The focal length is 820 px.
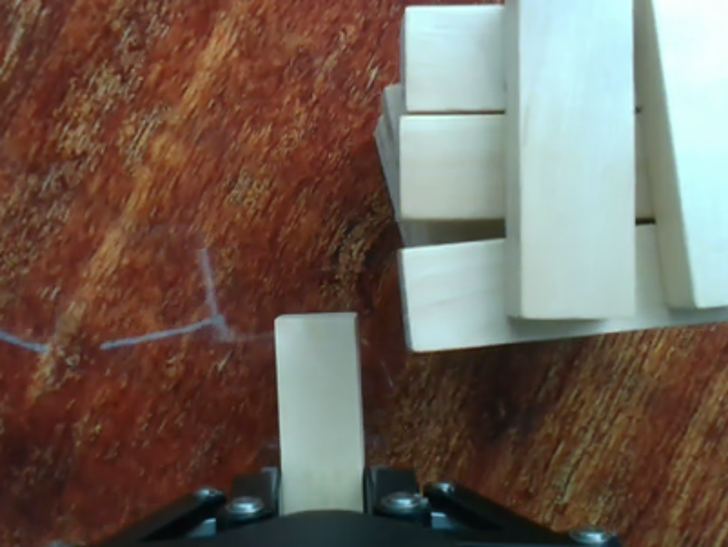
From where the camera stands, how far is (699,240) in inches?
7.13

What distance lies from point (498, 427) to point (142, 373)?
0.122 metres

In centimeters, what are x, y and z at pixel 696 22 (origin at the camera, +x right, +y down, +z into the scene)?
(7.3, -5.5, 18.2)

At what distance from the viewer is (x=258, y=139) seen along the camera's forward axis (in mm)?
279

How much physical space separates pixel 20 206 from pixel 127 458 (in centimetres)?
9.2

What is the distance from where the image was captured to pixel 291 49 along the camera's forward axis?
0.918ft

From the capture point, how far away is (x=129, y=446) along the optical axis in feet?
0.900

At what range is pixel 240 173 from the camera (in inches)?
10.95

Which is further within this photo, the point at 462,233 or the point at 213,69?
the point at 213,69

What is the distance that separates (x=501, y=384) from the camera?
0.924 feet

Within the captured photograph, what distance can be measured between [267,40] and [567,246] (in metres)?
0.146

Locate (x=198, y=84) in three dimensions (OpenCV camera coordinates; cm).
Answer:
(-5.6, -6.5, 27.8)

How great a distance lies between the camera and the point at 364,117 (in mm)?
281

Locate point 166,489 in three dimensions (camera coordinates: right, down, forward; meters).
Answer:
(-0.066, 0.072, 0.275)

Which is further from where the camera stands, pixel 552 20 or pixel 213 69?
pixel 213 69

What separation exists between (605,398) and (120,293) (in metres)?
0.168

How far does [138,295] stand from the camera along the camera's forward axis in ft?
0.903

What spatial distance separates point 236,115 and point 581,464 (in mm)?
167

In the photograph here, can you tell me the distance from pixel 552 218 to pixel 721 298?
40 millimetres

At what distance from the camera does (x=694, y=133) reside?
181mm
